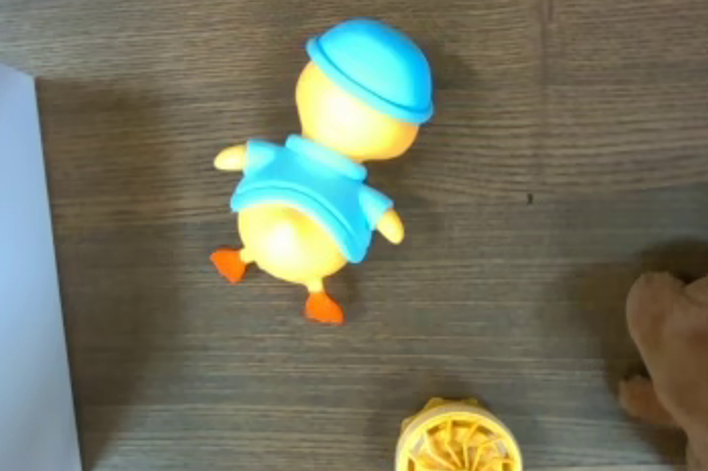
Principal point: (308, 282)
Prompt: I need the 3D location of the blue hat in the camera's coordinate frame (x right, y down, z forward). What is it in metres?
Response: (0.021, -0.083, 0.239)

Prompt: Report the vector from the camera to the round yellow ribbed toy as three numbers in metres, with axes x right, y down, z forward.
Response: (0.061, 0.067, 0.270)

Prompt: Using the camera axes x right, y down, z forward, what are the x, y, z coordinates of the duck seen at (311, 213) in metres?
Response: (0.001, -0.026, 0.242)

